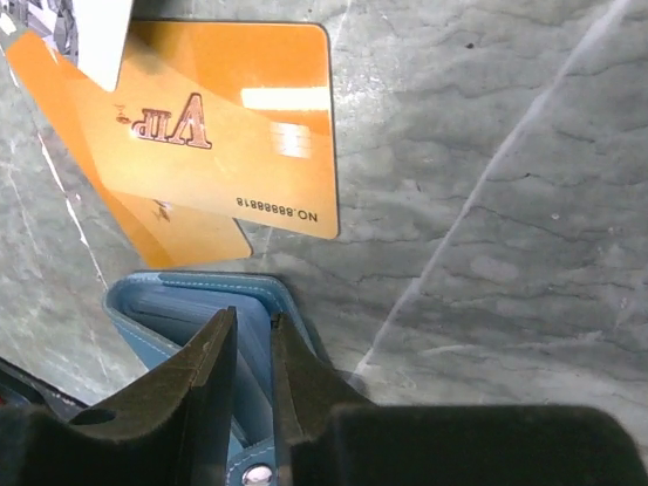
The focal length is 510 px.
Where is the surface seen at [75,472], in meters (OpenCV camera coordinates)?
(-0.019, 0.018, 0.037)

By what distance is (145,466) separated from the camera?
47 millimetres

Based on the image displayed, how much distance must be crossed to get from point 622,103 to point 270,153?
0.07 metres

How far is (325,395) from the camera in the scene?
83mm

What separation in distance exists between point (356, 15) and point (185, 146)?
0.06 m

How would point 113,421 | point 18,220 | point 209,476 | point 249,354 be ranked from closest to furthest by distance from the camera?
point 113,421
point 209,476
point 249,354
point 18,220

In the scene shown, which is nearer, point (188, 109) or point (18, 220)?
point (188, 109)

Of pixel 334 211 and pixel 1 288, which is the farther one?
pixel 1 288

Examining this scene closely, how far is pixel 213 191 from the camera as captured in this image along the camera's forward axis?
0.473 feet

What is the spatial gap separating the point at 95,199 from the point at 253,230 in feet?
0.23

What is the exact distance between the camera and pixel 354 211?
0.418ft

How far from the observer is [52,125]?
162 mm

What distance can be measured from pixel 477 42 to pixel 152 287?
13.2 centimetres

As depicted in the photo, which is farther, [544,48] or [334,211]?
[334,211]

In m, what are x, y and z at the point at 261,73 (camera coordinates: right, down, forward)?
(-0.014, -0.038, 0.114)

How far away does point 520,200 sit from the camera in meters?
0.11

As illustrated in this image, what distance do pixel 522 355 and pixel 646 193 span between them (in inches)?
2.04

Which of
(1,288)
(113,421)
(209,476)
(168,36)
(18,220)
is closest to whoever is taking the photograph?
(113,421)

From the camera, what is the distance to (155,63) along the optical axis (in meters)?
0.12

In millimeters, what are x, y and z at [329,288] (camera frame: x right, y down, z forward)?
(1, 13, 149)

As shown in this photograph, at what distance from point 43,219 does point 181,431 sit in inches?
6.83

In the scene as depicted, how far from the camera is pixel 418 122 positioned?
0.11 m

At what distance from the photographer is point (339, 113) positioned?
0.11 metres
